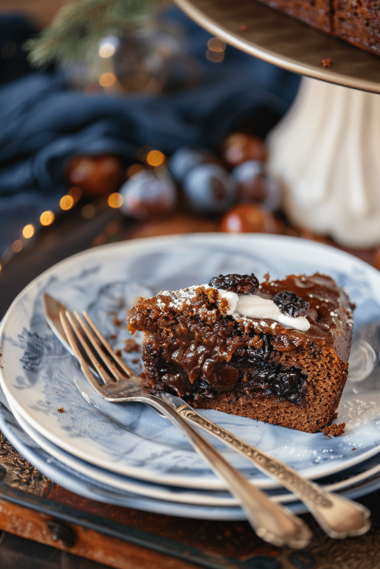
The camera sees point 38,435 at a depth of 0.335m.
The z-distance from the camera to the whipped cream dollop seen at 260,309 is 0.355m.
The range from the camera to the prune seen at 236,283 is 0.360m.
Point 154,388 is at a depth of 0.376m.
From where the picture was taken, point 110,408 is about 0.357m away.
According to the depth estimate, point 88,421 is 0.347m from the camera.
